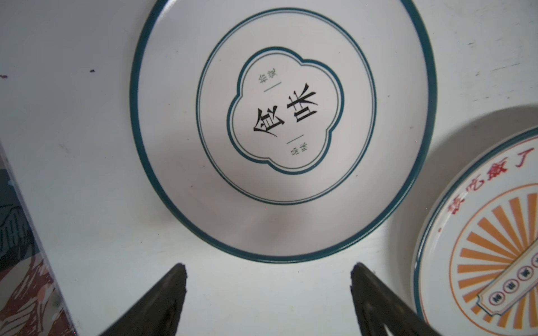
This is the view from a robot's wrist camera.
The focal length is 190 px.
What three-part shift, in the hand's frame, reaches the plate at column 282, row 96? [cm]
=> 1.2 right, 6.9 up and 6.8 forward
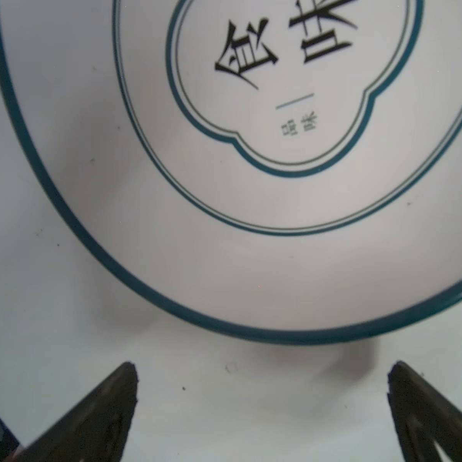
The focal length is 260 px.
What three-part shift, in the hand's frame, reaches the plate at column 305, row 166? [cm]
=> 1.7 right, 6.4 up and 2.9 forward
